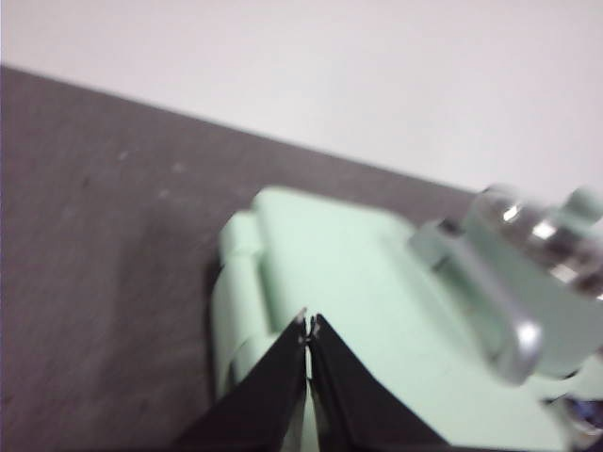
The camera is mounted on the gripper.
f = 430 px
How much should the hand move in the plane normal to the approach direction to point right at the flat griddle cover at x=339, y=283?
right: 2.0 cm / down: 6.8 cm
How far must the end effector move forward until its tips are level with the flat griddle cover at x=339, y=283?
15.5 cm
